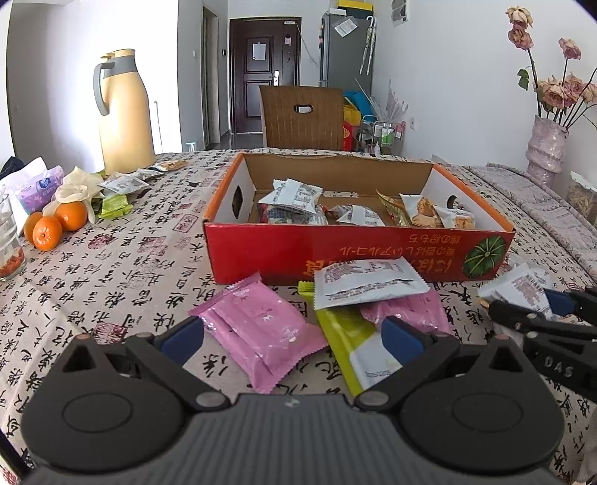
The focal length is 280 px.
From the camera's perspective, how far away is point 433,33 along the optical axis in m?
1.194

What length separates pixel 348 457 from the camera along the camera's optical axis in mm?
41

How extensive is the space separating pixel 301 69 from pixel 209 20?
1.751 m

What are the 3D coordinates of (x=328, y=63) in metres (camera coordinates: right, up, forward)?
(0.372, 1.986, 2.488)

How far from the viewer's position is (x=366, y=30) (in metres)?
2.220

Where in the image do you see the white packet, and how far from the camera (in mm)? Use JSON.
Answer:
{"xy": [519, 289], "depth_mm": 170}

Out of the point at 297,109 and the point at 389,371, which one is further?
the point at 297,109

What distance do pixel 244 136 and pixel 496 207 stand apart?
13.710ft

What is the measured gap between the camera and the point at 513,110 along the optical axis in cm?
74.7

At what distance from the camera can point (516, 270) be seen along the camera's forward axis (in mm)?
184

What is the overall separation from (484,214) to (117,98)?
2.350 feet

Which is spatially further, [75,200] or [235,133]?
[235,133]

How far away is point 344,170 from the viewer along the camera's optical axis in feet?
1.394

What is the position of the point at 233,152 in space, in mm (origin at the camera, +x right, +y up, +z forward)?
(-154, 250, 679)

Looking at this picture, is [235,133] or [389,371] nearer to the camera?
[389,371]

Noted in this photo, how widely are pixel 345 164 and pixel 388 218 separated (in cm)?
10.9

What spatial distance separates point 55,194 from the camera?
1.033 feet

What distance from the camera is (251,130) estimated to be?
172.73 inches

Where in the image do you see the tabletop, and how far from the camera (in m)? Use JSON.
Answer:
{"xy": [123, 269], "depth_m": 0.277}
